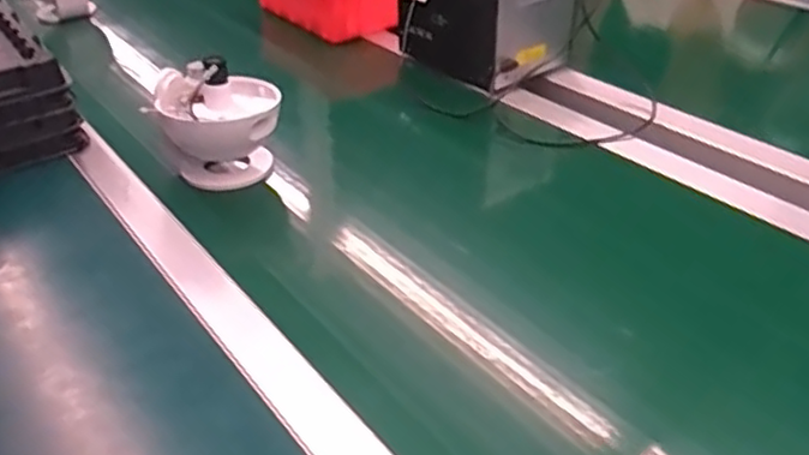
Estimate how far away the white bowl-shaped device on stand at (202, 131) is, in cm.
73.3
